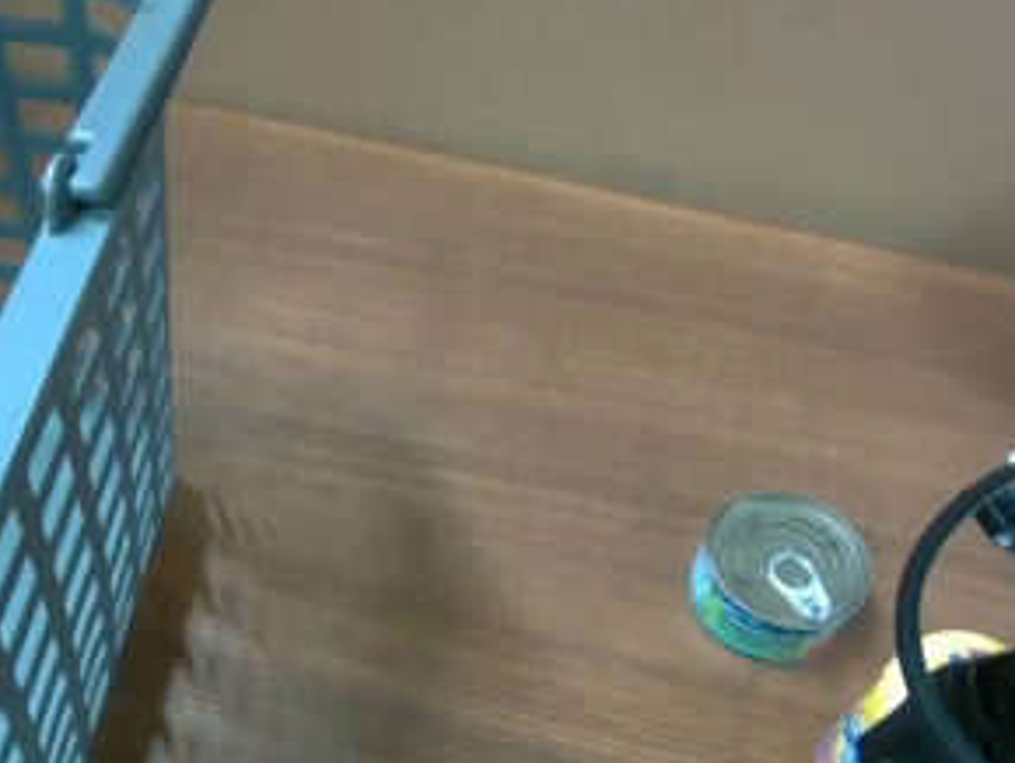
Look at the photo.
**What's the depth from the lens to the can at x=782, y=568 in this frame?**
51.1 centimeters.

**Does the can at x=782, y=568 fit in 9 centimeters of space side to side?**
Yep.

